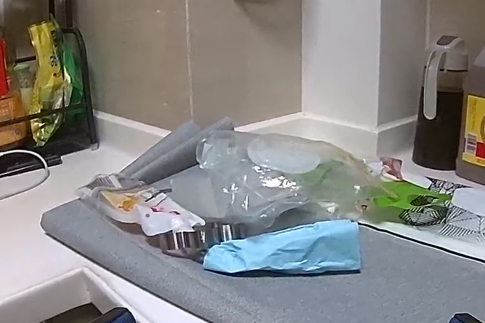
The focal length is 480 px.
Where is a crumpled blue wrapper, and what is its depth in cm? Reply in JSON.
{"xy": [290, 255], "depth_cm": 40.6}
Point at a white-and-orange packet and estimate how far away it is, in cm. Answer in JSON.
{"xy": [135, 206], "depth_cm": 46.0}
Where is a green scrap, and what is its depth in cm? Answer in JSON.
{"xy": [401, 197], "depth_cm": 51.6}
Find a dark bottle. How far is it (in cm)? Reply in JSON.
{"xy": [439, 114], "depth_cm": 67.1}
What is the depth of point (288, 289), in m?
0.399
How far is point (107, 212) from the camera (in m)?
0.480
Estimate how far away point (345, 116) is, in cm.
75.0
